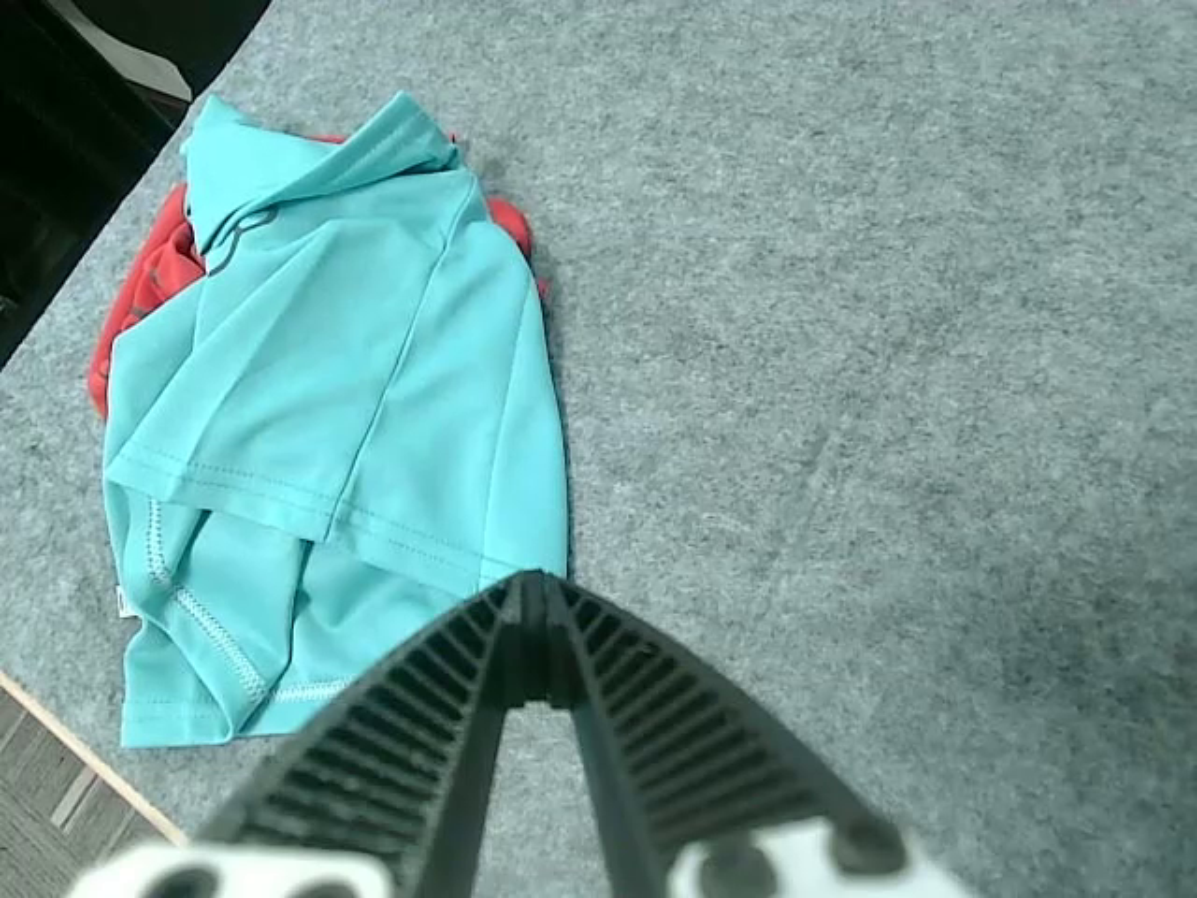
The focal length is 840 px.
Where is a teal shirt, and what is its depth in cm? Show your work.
Position in the image: (339, 375)
Edge pixels: (104, 430), (555, 390)
Span in pixels = √((555 - 104)² + (430 - 390)²) = 453 px
Physical span ≈ 17.2 cm
Distance from the camera = focal length · physical span / span in pixels = 840 · 17.2 / 453 = 31.9 cm
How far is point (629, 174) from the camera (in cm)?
36.6
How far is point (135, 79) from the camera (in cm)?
93.9
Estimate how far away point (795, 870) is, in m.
0.074
